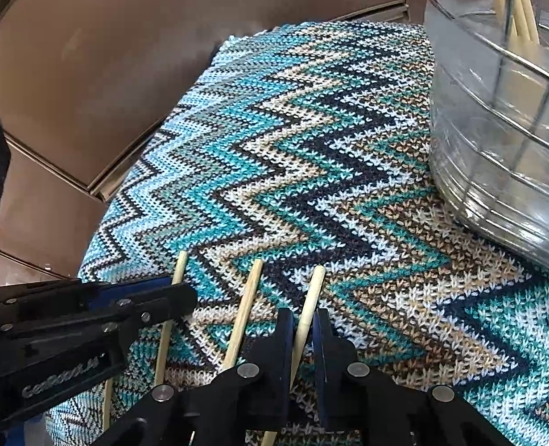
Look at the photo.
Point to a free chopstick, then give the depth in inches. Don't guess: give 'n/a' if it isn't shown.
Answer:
[249, 299], 5 inches
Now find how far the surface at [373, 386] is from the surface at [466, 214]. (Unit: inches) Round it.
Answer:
3
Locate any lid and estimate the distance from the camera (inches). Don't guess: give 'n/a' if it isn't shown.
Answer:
n/a
